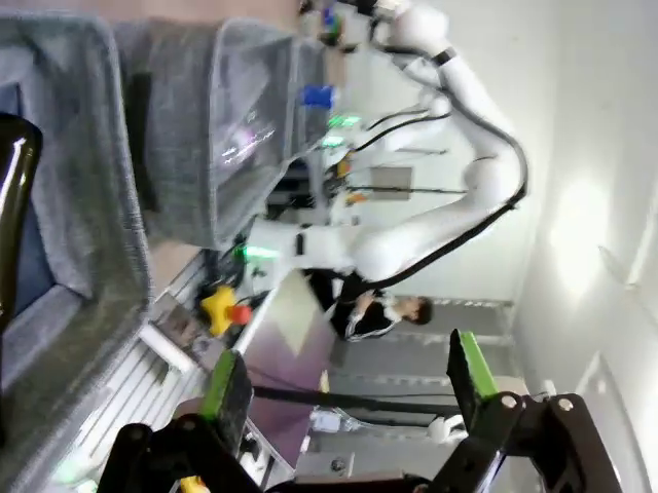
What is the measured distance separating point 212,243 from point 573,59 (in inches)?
132.95

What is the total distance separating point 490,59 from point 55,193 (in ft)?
11.659

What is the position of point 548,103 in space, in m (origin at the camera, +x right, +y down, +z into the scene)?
(2.050, -1.400, 2.881)

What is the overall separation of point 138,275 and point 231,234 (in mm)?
131

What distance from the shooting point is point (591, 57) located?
207.1cm

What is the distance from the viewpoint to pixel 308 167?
6.676ft

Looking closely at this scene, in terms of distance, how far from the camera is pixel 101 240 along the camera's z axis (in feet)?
0.859

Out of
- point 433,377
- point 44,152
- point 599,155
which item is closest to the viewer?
point 44,152

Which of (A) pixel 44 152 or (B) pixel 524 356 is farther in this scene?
(B) pixel 524 356

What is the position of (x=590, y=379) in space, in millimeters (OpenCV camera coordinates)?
(1875, 915, 2105)

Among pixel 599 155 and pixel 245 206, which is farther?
pixel 599 155

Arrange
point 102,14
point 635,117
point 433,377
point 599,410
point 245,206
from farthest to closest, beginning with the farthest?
point 433,377
point 599,410
point 635,117
point 245,206
point 102,14

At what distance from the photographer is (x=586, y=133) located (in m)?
2.311

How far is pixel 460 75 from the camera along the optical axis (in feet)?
2.370

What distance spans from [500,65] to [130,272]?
3.552 meters

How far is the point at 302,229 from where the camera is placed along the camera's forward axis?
93.7 centimetres

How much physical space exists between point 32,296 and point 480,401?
28.8 centimetres

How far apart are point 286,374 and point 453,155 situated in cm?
292.5

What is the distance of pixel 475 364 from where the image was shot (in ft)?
0.371

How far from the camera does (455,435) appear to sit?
4.442 feet

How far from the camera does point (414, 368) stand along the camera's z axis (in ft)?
10.953

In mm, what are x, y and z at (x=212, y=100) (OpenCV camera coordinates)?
(-92, -119, 265)

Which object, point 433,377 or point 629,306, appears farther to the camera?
point 433,377
